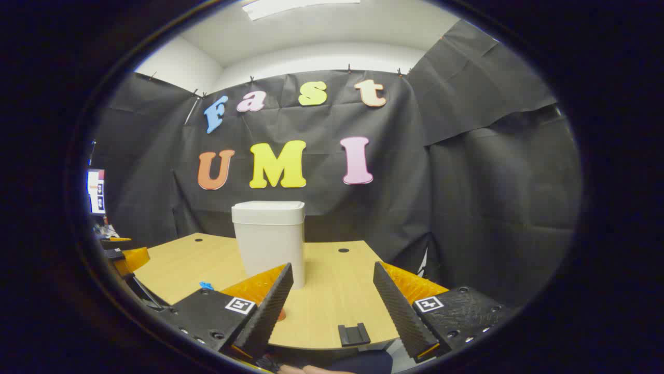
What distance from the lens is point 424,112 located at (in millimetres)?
818

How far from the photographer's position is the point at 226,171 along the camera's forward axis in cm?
91.5

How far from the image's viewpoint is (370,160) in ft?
2.935

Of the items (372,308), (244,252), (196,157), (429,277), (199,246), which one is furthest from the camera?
(196,157)

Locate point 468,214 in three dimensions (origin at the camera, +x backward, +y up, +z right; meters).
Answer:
(-0.564, -0.116, 0.617)

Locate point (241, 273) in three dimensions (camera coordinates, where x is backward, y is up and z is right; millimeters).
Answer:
(-484, -349, -350)

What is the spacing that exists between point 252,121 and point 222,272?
103.0 cm

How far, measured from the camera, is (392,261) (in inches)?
35.75

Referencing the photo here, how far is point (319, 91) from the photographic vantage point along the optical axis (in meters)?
0.954

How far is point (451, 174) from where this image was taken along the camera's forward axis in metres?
0.681

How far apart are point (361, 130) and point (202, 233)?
133.0cm

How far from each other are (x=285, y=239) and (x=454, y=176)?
2.629ft

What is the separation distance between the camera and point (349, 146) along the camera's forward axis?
2.986 feet

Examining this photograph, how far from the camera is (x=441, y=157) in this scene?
744 millimetres

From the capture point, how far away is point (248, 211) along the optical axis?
39.4 centimetres

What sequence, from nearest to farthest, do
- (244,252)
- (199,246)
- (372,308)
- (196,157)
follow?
(372,308) → (244,252) → (199,246) → (196,157)

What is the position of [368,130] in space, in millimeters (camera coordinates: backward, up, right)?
(-905, 417, 205)

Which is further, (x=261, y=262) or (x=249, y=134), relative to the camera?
(x=249, y=134)

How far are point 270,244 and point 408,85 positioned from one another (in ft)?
4.376

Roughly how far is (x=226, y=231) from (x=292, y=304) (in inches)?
31.71

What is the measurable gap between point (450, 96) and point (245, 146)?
1.265 m

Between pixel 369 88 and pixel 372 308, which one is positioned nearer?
pixel 372 308

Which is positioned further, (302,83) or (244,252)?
(302,83)
